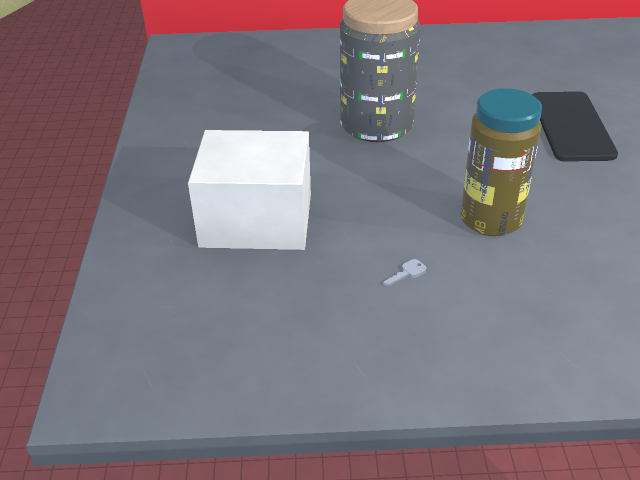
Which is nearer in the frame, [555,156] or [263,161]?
[263,161]

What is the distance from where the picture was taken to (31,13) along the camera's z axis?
3.415m

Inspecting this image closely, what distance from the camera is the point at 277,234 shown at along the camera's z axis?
721 mm

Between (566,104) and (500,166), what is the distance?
28.5cm

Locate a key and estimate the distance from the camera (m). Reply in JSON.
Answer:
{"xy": [408, 270], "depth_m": 0.702}

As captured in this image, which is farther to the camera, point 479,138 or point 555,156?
point 555,156

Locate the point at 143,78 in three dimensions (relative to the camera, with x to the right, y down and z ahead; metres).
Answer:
(-0.233, -0.213, 1.003)

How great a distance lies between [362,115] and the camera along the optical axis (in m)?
0.850

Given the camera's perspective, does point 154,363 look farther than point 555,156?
No

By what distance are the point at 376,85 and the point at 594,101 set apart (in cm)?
29.9

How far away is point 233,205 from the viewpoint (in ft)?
2.301

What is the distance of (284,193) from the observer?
2.261 ft

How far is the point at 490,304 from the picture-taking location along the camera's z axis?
0.671 metres

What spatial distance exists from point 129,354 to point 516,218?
14.87 inches

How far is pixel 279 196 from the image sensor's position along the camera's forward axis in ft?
2.269

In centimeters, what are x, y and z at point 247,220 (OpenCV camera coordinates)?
(-6.8, -1.8, 71.2)

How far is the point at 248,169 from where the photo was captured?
0.700 meters

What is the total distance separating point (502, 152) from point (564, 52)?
43.8 cm
